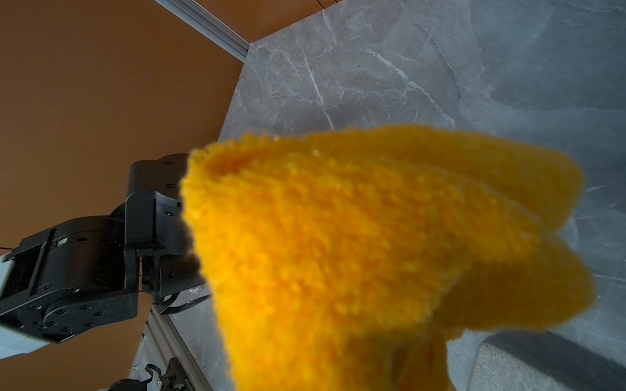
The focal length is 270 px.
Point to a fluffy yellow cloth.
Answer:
[379,253]

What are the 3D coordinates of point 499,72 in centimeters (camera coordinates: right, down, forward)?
(20.2, -12.4, 28.0)

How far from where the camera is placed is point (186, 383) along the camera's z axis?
0.544 metres

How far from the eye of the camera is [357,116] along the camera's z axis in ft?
1.339

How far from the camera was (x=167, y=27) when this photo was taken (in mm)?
679

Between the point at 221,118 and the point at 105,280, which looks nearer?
the point at 105,280

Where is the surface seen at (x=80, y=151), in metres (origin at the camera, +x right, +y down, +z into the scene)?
(-0.525, -0.094, 0.612)

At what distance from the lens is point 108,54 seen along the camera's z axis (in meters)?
0.612

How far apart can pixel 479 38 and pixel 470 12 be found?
0.042 meters

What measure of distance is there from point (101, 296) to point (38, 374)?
69.6 cm

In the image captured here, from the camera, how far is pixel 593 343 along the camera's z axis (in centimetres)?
19.6

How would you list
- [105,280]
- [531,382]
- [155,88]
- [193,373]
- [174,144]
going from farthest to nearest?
1. [174,144]
2. [155,88]
3. [193,373]
4. [105,280]
5. [531,382]

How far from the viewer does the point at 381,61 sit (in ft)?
1.315

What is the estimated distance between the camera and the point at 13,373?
0.611 meters

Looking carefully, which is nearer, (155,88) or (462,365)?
(462,365)

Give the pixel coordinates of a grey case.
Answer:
(565, 378)

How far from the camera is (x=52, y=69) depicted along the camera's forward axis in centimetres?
55.9

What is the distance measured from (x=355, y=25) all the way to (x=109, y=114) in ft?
1.938

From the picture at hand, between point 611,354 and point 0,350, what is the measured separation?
0.431 metres
